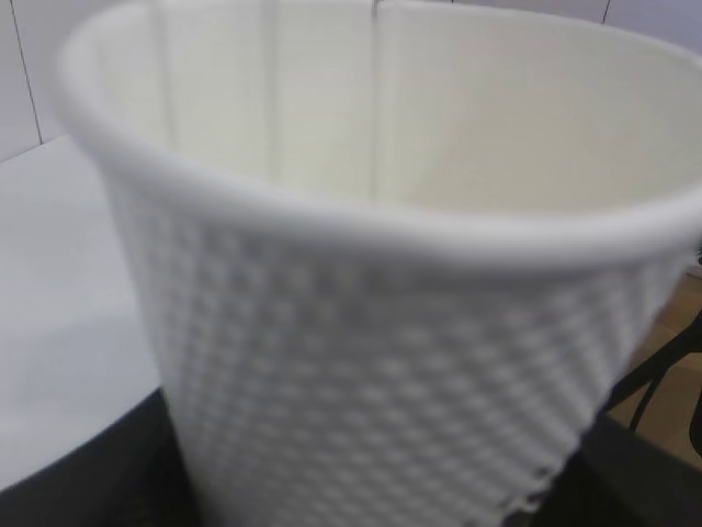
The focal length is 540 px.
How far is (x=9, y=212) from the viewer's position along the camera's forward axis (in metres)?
0.48

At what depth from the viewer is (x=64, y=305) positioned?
1.240ft

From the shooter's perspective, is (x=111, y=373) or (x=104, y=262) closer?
(x=111, y=373)

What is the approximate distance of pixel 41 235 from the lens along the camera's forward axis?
0.45 meters

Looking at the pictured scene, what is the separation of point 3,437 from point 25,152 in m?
0.39

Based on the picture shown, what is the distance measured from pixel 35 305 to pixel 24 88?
0.25m

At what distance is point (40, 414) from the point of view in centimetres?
29.8

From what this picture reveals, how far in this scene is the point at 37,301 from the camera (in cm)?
38.0

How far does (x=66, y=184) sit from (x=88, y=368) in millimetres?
273

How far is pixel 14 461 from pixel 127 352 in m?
0.09

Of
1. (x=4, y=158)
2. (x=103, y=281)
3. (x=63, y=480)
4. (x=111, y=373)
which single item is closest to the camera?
(x=63, y=480)

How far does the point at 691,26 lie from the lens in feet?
2.27

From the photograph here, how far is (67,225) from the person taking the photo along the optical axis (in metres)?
0.47

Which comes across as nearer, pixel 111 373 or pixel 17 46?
pixel 111 373

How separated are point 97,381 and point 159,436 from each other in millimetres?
282

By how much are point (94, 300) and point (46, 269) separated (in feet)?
0.19

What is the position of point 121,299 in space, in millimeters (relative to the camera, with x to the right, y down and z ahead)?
(-165, 38, 390)

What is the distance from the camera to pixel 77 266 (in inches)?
16.52

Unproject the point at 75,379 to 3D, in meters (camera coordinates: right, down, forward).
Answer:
(-0.163, 0.079, 0.322)

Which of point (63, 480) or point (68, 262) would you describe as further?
point (68, 262)

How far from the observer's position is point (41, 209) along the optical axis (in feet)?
1.61

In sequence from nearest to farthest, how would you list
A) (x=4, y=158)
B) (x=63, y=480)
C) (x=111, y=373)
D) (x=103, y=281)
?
(x=63, y=480) → (x=111, y=373) → (x=103, y=281) → (x=4, y=158)

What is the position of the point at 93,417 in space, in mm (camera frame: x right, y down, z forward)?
(-141, 94, 298)
